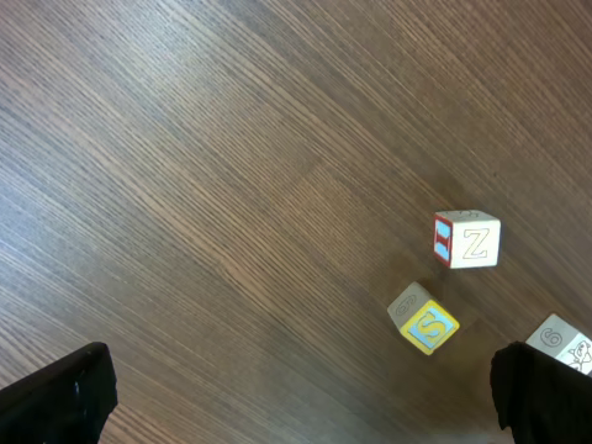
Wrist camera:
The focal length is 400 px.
For this photo, is pixel 279,415 or pixel 368,77 closer to the camera?
The nearer one is pixel 368,77.
For this photo, is pixel 331,387 or pixel 416,125 closer to the camera?
The nearer one is pixel 416,125.
Next, the distance between pixel 416,125 and pixel 279,415. (Unit: cm)
It's about 23 centimetres.
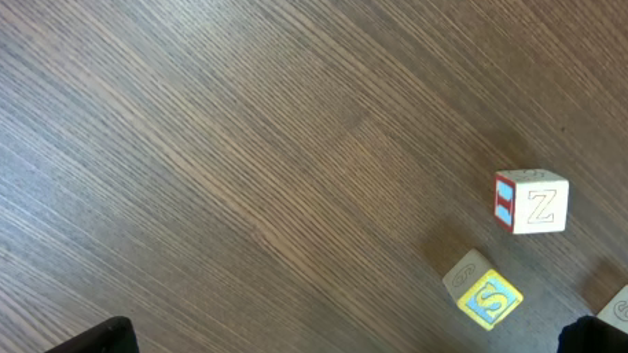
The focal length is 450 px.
For this photo, is pixel 583,335 or pixel 511,13 closer to the camera?
The nearer one is pixel 583,335.
Next, the distance between pixel 326,72 and pixel 412,153. (Unit: cm)
It's about 7 centimetres.
